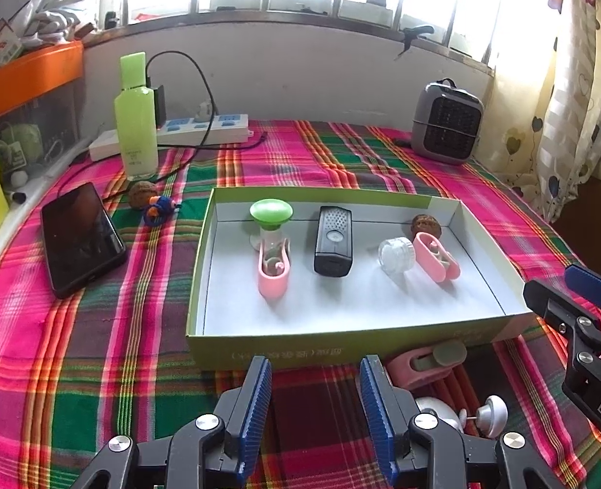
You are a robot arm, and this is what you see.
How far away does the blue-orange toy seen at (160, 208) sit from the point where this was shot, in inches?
The camera is 9.9 in from the blue-orange toy seen at (160, 208).
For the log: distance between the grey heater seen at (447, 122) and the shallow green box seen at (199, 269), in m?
Around 0.441 m.
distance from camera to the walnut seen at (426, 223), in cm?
Looks like 25.6 cm.
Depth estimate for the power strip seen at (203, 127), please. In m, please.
Approximately 0.408 m.
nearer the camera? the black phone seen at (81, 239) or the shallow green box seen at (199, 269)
The nearer one is the shallow green box.
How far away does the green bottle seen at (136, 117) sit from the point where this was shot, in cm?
I'd estimate 28.3 cm.
